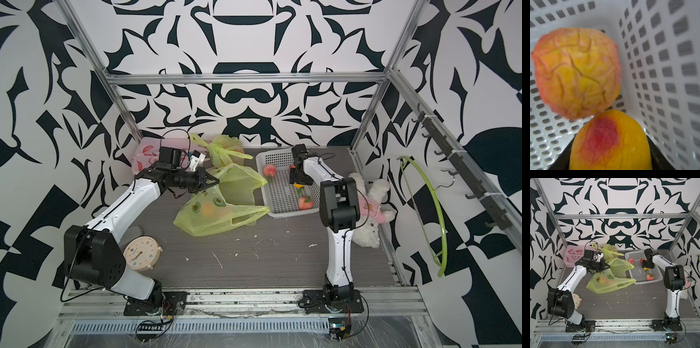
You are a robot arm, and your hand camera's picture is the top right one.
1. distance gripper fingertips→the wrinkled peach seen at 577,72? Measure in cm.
~7.2 centimetres
